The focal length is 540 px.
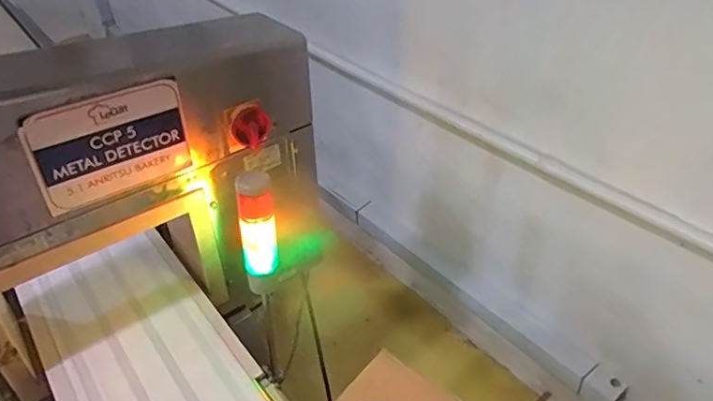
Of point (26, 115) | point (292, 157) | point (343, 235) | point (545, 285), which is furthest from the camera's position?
point (343, 235)

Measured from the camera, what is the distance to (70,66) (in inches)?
25.61

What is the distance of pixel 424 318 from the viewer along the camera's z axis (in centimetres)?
174.9

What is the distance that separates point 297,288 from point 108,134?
0.529m

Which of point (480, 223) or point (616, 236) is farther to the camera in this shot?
point (480, 223)

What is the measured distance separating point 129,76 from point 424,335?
4.233 ft

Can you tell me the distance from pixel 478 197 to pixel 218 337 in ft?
2.827

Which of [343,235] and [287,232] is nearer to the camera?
[287,232]

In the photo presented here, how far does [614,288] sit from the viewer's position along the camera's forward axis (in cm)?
128.2

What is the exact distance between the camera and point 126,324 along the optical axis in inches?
36.77

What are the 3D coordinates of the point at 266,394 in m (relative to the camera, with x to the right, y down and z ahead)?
(-0.133, 0.288, 0.798)

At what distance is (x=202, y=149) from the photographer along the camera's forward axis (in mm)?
811

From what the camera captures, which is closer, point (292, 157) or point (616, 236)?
point (292, 157)

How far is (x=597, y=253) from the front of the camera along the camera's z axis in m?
1.292

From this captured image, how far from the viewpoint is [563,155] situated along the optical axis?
45.68 inches

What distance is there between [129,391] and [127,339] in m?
0.097

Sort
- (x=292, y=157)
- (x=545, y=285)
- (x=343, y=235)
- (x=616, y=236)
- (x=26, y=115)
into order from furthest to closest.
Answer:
(x=343, y=235) → (x=545, y=285) → (x=616, y=236) → (x=292, y=157) → (x=26, y=115)

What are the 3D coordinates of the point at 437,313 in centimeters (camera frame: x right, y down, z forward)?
(26.0, 36.5, 176.7)

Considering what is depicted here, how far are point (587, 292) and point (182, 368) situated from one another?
97.7 cm

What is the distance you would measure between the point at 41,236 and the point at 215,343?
0.303m

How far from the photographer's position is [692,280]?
1.128m

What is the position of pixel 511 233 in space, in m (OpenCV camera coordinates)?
(0.411, 0.089, 1.465)

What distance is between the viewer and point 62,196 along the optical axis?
703 mm
